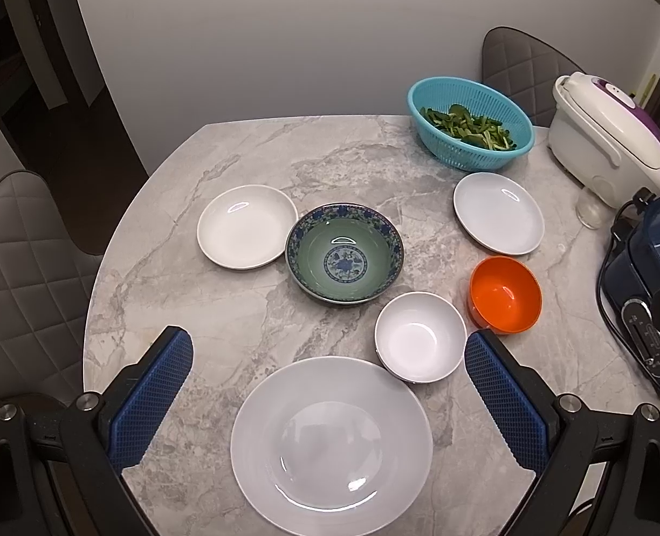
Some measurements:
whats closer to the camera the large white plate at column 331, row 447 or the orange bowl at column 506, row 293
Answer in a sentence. Of the large white plate at column 331, row 447 and the orange bowl at column 506, row 293, the camera is closer to the large white plate.
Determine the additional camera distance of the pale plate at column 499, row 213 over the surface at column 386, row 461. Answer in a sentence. The depth of the pale plate at column 499, row 213 exceeds that of the surface at column 386, row 461 by 190 millimetres.
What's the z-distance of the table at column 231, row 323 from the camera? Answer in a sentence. The camera sees the table at column 231, row 323 at a depth of 405 millimetres.
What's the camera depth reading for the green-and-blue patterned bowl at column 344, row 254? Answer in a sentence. The camera is separated from the green-and-blue patterned bowl at column 344, row 254 by 462 millimetres.
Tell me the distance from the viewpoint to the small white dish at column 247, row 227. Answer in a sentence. Along the camera's viewing axis, the small white dish at column 247, row 227 is 483 millimetres out.
